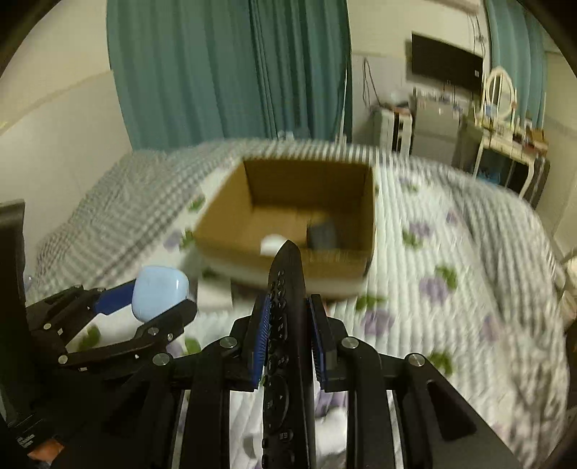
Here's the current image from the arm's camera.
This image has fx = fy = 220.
What distance separates the cardboard box at 231,202 from the camera? No need to be exact. Don't use digits. -> thirty-five centimetres
Depth to the surface at 201,186, please. No need to be exact. Don't use digits. -> forty-six centimetres
Between the surface at 407,200 and the surface at 211,382, which is nearer the lens? -> the surface at 211,382
